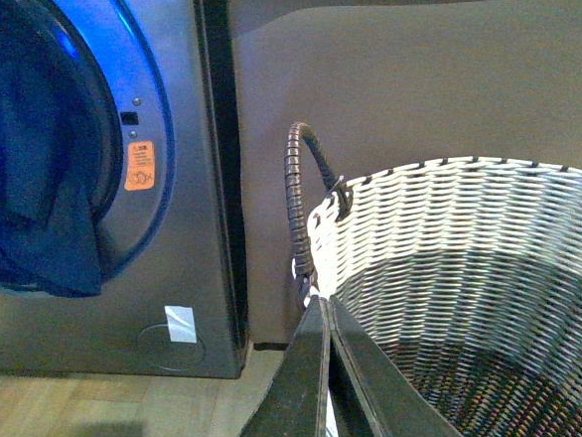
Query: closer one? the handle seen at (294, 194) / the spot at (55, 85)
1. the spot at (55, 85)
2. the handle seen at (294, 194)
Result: 2
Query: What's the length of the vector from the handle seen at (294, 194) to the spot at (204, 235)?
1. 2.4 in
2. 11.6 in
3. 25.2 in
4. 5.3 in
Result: 2
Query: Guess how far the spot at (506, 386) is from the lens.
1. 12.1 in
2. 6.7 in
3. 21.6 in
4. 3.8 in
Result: 3
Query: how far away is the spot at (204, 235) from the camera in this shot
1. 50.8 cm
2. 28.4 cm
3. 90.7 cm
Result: 1
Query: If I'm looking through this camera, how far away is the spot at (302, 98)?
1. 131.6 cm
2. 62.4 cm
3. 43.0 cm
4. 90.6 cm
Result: 3
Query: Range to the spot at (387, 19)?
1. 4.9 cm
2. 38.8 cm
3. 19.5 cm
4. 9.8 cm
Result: 2
